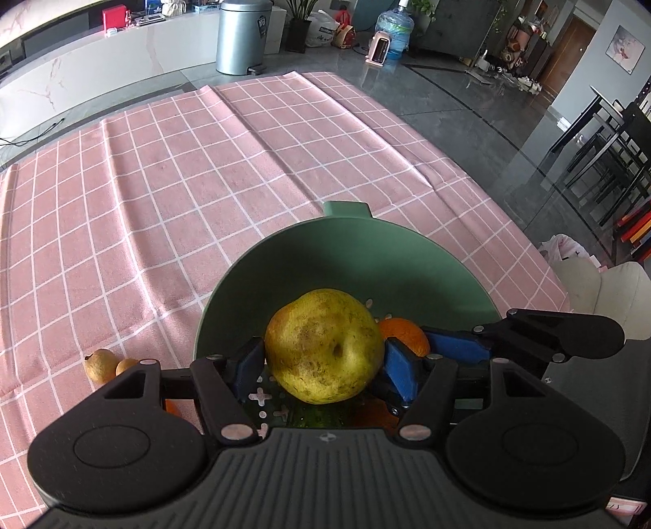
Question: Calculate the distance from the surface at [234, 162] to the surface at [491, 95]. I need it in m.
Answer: 2.904 meters

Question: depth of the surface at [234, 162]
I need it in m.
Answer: 0.314 meters

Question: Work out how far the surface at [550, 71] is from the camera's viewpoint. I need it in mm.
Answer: 3074 millimeters

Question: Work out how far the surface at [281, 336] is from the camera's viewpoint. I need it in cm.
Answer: 13.1 centimeters

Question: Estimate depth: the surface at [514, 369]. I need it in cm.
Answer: 8.1 centimeters

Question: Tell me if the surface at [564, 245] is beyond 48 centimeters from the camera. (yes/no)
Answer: yes

